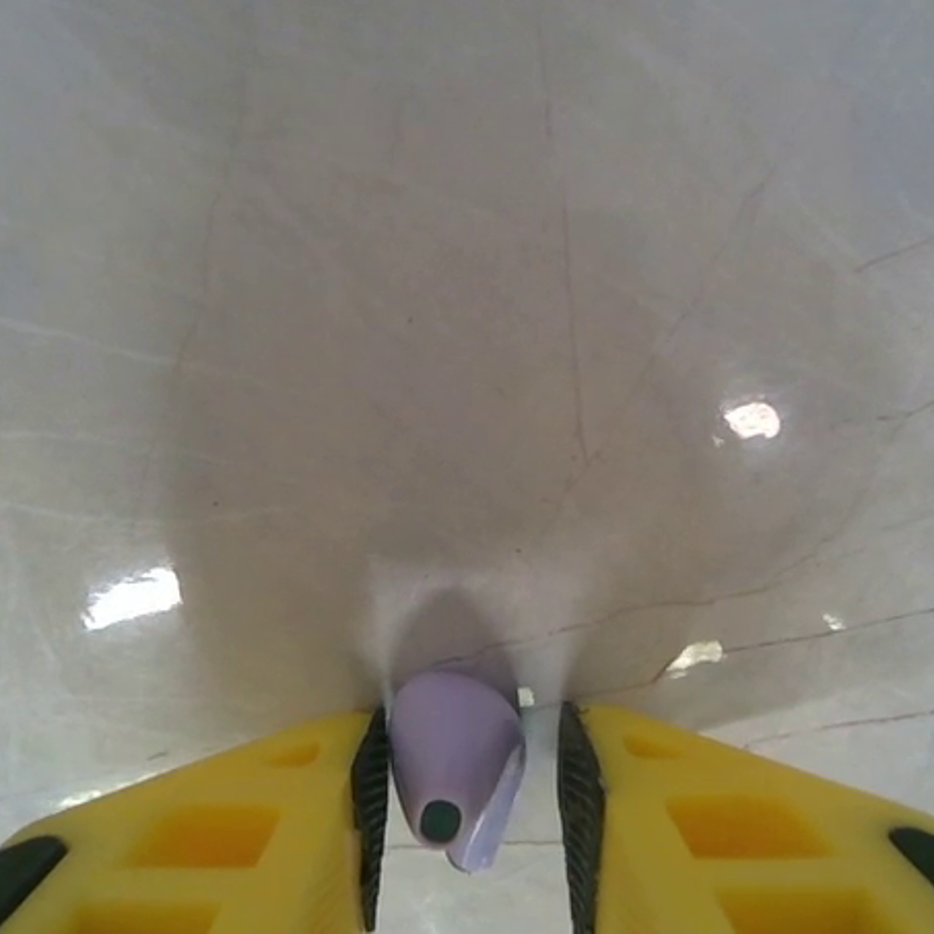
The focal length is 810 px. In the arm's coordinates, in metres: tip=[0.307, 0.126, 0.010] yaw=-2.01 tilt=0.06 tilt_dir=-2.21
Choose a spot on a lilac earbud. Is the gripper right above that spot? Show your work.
Lilac earbud: at (448, 755)
Going straight down, the gripper lands at: (471, 747)
Gap right in the image ≈ -0.003 m
Gap up in the image ≈ 0.009 m
Image right, in the arm's axes = (cos(yaw), sin(yaw)) = (cos(-2.01), sin(-2.01)) = (-0.425, -0.905)
Image up, in the arm's axes = (-sin(yaw), cos(yaw)) = (0.905, -0.425)
Move = gap right × image right + gap up × image up = -0.003 × (-0.425, -0.905) + 0.009 × (0.905, -0.425) = (0.009, -0.001) m
New position = tip + move = (0.307, 0.126) + (0.009, -0.001) = (0.316, 0.125) m
Distance to move = √(0.009² + (-0.001)²) = 0.009 m
Lined up (within 0.02 m)? 0.009 < 0.02, so yes
